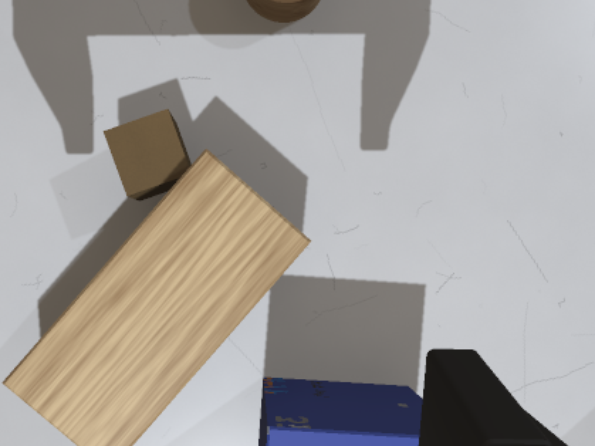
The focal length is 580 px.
Verify: the surface at <260, 273> has smaller depth from the camera than the surface at <354, 291>. True or false?
Answer:
true
what is distance between the block @ <156, 310> and the cube @ <148, 154>
I need it in centimeters. Round it. Write numbers in words.
Answer:
six centimetres
The surface at <244, 30> vs the block @ <156, 310>, which is nearer the lens?
Answer:
the block @ <156, 310>
Estimate the distance from the camera to the surface at <253, 218>. I need it in centimeters. Round it. Write numbers in words.
Answer:
twenty-one centimetres
